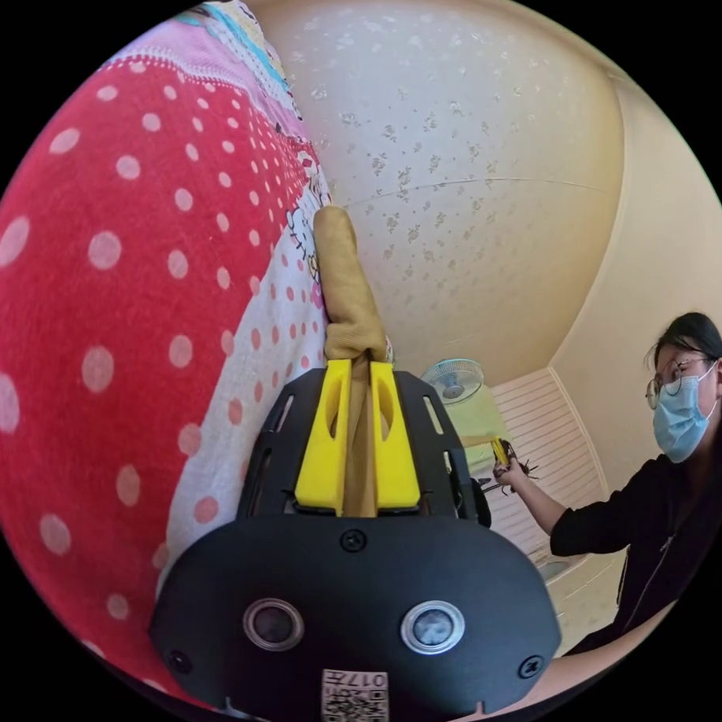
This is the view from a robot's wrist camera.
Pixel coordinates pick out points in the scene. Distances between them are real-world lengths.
The direct distance between the point at (513, 403) and the point at (543, 311) works out to 1.3 m.
The point at (513, 403) appears at a camera distance of 2.3 m.
As far as I can tell, the point at (443, 352) is 1.8 m from the camera.
Relative to the camera, the point at (504, 230) sits at a depth of 1.0 m.
